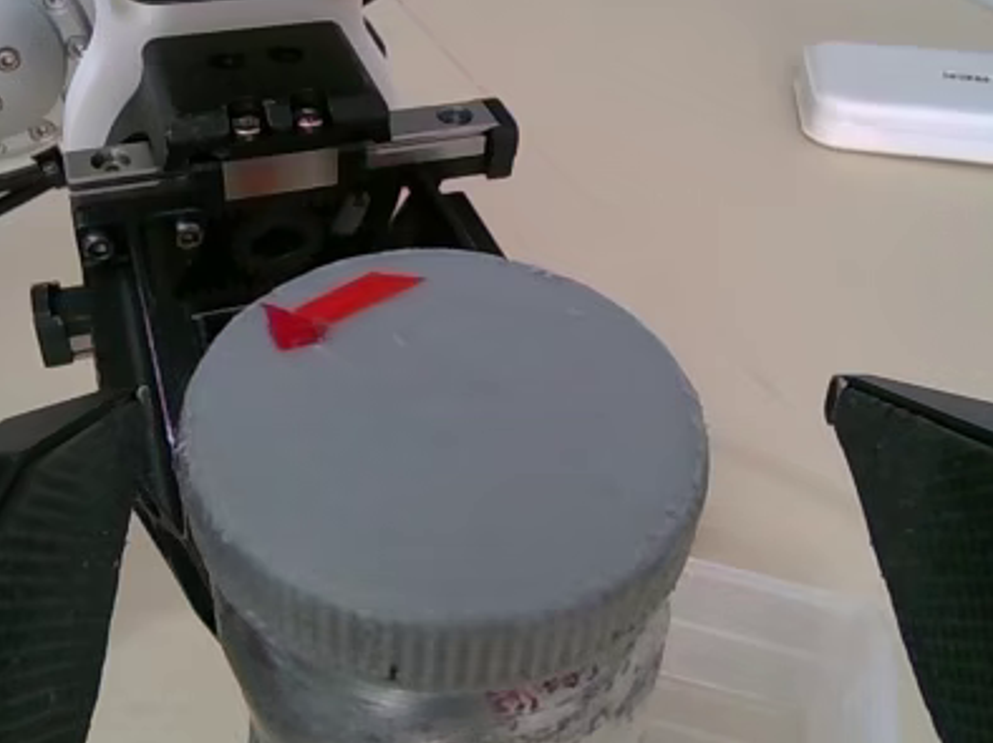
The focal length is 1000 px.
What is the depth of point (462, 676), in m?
0.08
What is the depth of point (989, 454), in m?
0.08
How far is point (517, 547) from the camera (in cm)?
7.9
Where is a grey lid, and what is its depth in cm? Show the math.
Location: (447, 497)
Edges: (184, 406), (693, 533)
Size in pixels = sqrt((693 - 184)^2 + (533 - 406)^2) = 525 px
Real size ≈ 4.6 cm
Distance from the camera = focal length * real size / size in pixels = 1000 * 4.6 / 525 = 8.8 cm
